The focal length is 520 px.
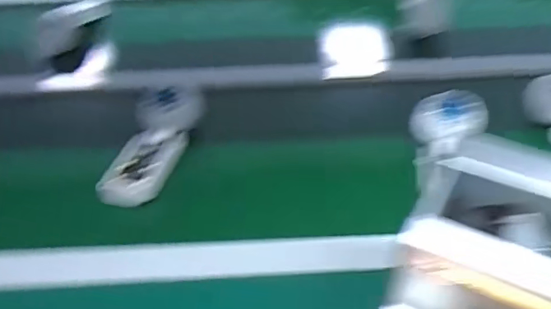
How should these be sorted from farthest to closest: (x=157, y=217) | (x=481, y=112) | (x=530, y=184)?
(x=157, y=217) → (x=481, y=112) → (x=530, y=184)

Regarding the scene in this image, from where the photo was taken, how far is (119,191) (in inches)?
21.41

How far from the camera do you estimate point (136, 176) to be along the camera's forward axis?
0.555 metres

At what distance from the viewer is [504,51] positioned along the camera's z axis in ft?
3.452

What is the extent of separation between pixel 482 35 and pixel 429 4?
20.2 centimetres

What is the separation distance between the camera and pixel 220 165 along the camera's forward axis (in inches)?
40.25

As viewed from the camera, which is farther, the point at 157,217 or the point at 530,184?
the point at 157,217

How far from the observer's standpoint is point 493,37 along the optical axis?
3.406 ft

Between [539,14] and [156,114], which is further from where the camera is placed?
[539,14]

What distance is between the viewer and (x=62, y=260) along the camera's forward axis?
917mm

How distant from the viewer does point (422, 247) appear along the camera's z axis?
313 millimetres

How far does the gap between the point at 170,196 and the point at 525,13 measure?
0.770 metres

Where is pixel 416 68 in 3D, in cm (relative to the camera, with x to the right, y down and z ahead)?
(30.2, -18.4, 110.7)

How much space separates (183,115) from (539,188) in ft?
1.341

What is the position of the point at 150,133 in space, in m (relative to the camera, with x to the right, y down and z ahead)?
(-0.147, -0.025, 0.607)

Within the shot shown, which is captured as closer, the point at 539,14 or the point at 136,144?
the point at 136,144

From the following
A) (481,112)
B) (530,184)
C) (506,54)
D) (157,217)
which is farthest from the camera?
(506,54)

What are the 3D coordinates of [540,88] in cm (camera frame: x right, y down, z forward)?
(31.8, -7.9, 61.9)

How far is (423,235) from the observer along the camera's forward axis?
313 mm

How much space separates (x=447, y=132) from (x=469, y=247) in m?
0.303

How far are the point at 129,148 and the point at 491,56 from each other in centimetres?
79.5

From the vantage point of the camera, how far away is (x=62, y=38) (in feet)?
2.942

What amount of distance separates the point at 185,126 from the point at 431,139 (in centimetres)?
28.9
